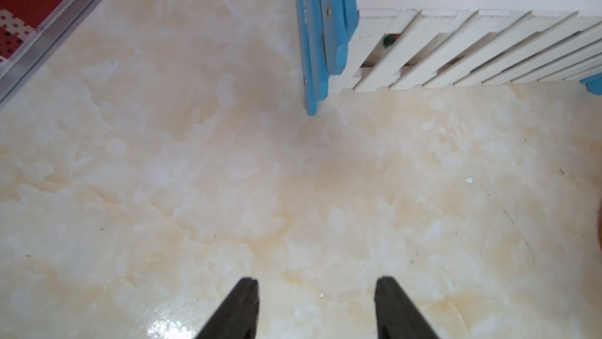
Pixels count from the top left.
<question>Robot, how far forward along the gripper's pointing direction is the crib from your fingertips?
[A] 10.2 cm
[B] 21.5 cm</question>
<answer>A</answer>
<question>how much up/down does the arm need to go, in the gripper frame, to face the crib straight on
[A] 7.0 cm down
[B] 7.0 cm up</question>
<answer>B</answer>
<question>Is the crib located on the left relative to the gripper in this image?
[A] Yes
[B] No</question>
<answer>B</answer>
